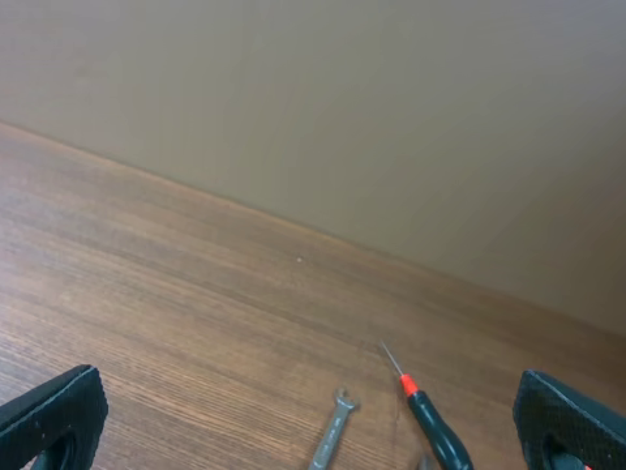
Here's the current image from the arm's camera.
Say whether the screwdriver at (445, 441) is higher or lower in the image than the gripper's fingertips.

In the image, the screwdriver at (445, 441) appears lower than the gripper's fingertips.

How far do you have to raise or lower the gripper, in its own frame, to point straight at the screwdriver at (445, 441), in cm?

The up/down offset of the screwdriver at (445, 441) from the tool axis, in the gripper's own frame, is 20.8 centimetres down.

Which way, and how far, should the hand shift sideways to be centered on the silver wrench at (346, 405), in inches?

About 1.1 inches to the right, I think.

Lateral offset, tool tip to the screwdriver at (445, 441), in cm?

10.3 centimetres to the right to line up with the screwdriver at (445, 441).

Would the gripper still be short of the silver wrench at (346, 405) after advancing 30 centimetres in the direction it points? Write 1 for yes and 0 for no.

0

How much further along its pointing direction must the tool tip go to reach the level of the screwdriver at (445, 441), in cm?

Approximately 15.6 centimetres.

